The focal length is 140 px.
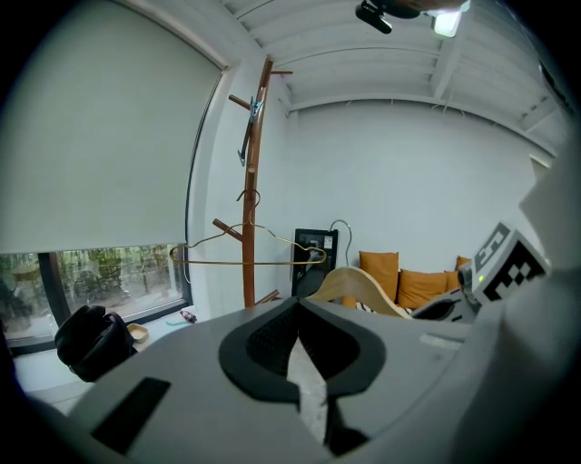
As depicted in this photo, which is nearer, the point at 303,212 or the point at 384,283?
the point at 384,283

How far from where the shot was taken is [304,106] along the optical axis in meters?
1.520

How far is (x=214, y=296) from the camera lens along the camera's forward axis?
840 millimetres

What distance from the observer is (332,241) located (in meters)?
1.137

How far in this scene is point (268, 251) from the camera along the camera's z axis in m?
1.456

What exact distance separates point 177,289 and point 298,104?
2.604m

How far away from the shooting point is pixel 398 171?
1.205m

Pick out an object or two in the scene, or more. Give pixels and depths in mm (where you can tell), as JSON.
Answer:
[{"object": "stand", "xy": [250, 182], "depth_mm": 296}, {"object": "wooden hanger", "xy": [359, 287]}]

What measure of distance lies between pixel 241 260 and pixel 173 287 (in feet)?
2.054

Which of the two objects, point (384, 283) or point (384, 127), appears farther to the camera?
point (384, 127)

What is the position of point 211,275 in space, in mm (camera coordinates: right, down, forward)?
(-537, 297, 829)

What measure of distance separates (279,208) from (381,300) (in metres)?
1.527

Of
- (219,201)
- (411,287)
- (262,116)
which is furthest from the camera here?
(411,287)

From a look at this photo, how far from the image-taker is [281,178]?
1.635m

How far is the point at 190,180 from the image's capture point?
2.746 ft

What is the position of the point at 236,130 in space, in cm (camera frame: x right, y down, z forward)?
(-43.9, -80.7, 90.9)

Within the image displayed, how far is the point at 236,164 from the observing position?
0.962 metres

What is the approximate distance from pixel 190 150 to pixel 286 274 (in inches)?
62.72
